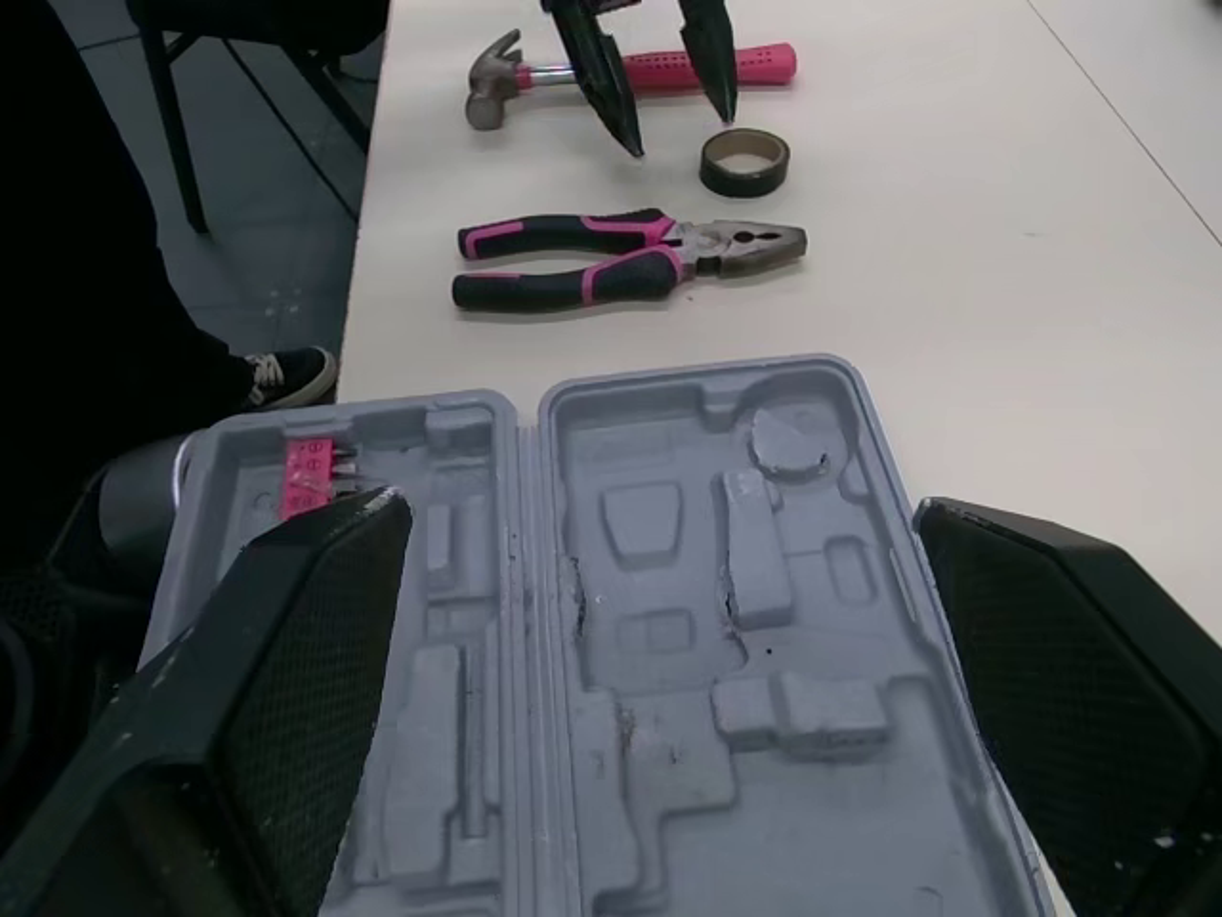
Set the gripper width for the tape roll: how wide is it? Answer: 4.1 centimetres.
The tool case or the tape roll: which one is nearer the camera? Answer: The tool case.
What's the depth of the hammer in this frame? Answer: 40.3 centimetres.
